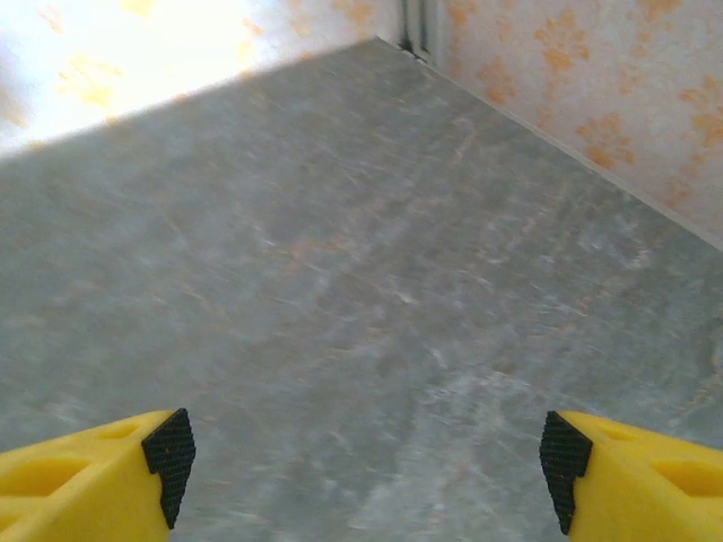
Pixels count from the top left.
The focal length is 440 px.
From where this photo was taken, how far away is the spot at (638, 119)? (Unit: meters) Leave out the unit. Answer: 0.338
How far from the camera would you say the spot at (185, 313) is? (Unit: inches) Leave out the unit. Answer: 10.2
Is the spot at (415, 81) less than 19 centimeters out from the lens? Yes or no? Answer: no
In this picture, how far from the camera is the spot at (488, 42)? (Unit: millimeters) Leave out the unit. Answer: 444
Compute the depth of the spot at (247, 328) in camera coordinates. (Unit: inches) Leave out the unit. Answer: 9.7
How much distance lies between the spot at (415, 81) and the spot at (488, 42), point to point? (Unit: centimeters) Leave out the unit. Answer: 9.5
